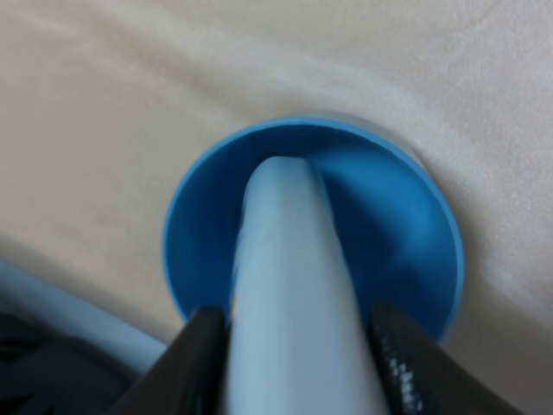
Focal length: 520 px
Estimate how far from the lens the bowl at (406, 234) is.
23.8 centimetres
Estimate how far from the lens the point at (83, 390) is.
43.8 centimetres
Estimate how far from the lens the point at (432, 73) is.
22.2 centimetres
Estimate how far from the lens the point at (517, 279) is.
24.3 centimetres
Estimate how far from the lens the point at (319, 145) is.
22.8 centimetres
